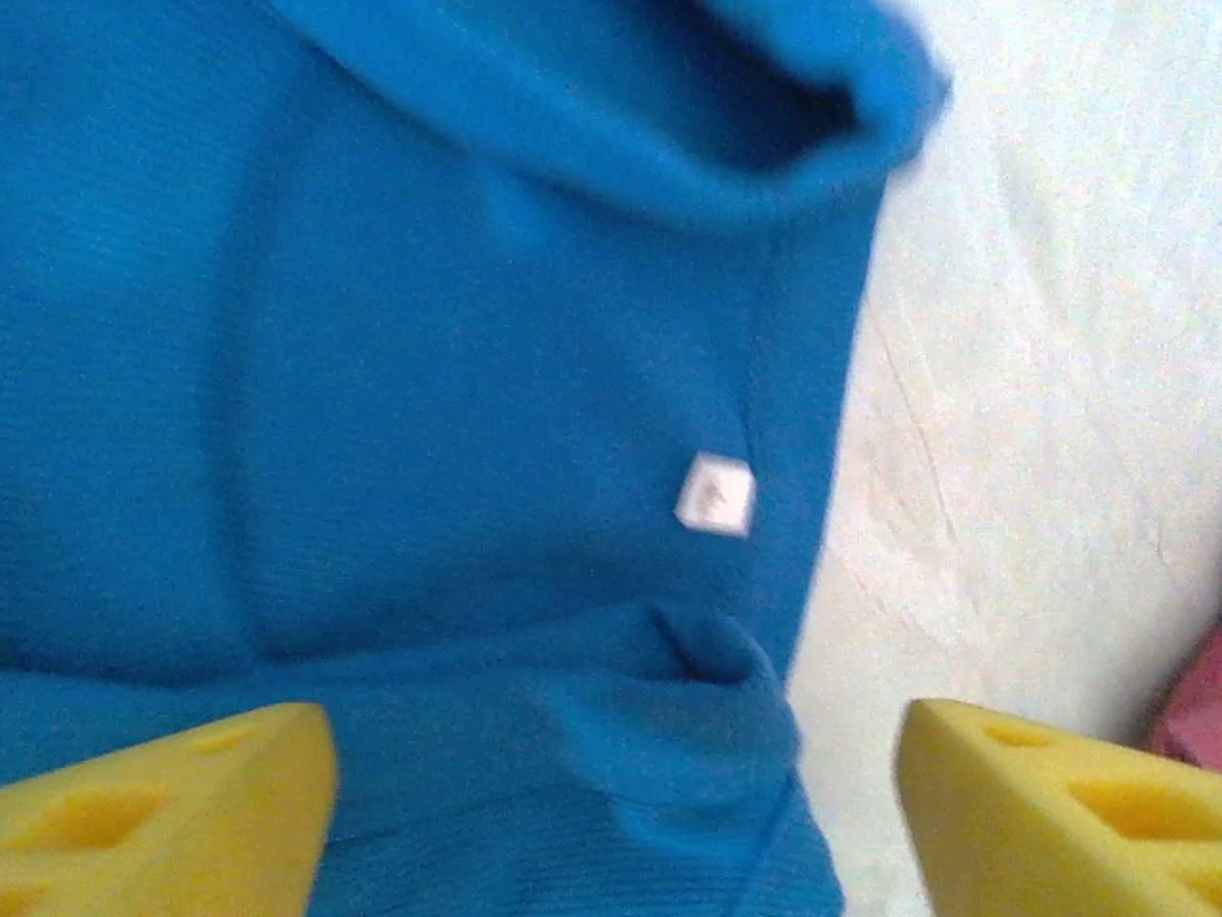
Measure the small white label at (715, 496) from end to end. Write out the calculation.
True size ≈ 1.4 cm
Opposite edges: (710, 531), (722, 458)
Apparent size = √((722 − 710)² + (531 − 458)²) = 74 px
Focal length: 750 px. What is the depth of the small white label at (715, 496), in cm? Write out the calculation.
Depth = focal length × true size / apparent size = 750 × 1.4 / 74 = 14.2 cm
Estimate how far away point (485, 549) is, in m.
0.128
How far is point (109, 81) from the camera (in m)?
0.106
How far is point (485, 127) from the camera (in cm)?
12.0
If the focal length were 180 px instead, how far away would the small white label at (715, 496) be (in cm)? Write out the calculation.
Depth = focal length × true size / apparent size = 180 × 1.4 / 74 = 3.4 cm
